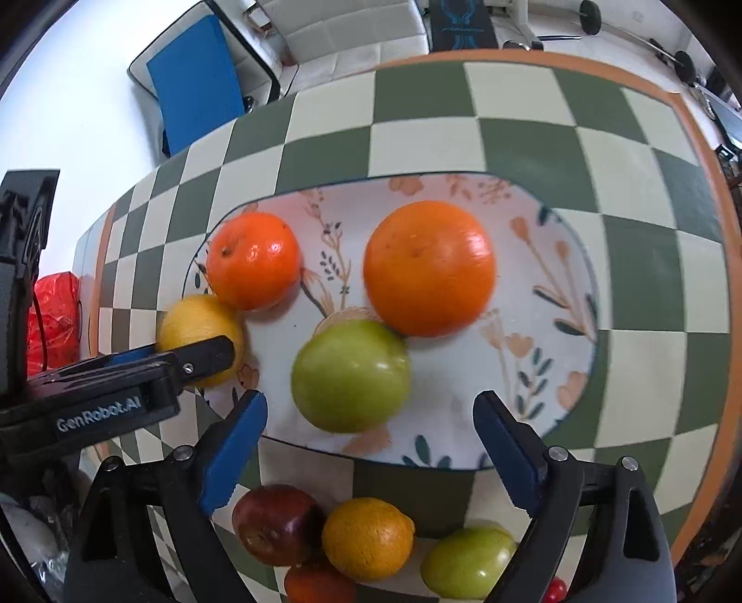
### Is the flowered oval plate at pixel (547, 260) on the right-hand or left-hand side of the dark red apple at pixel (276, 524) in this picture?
right

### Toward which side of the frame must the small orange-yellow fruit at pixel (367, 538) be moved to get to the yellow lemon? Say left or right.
left

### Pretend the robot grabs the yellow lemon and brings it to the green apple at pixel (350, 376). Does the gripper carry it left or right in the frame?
right

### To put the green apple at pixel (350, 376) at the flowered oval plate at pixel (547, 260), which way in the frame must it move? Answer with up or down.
up

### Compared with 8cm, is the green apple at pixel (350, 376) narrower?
yes

